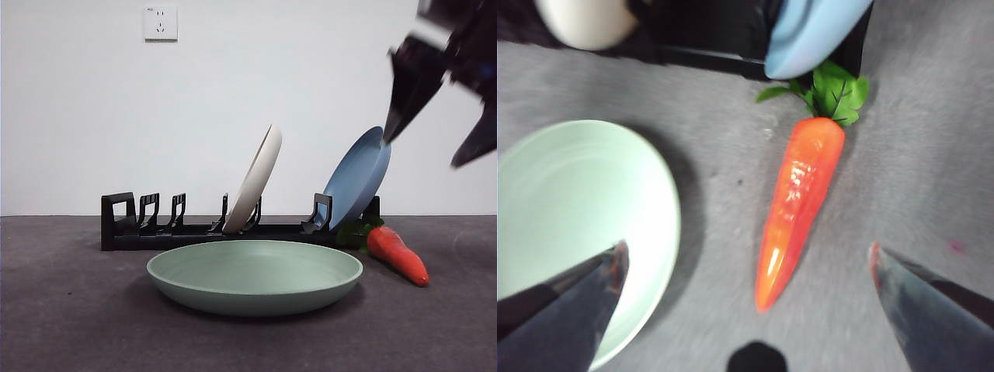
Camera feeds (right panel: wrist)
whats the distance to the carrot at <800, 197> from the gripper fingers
4.4 inches
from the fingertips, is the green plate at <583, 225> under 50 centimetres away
yes
